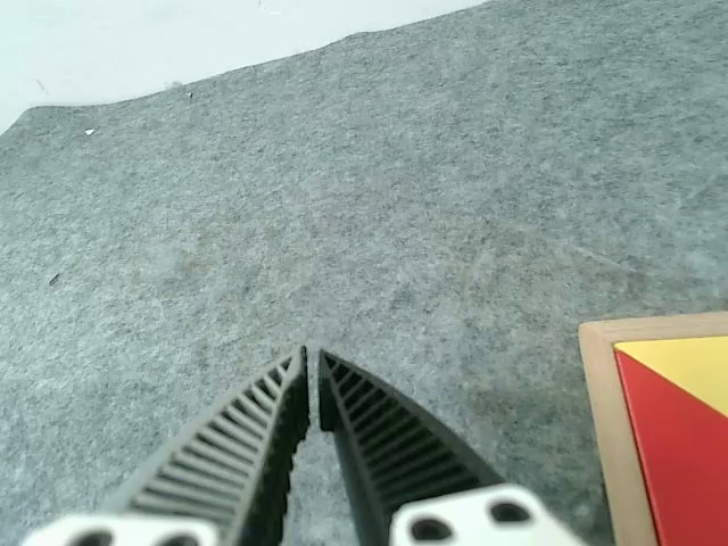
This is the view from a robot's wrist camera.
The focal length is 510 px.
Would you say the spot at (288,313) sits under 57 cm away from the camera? yes
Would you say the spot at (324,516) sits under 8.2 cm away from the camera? no
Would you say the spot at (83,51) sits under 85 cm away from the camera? yes
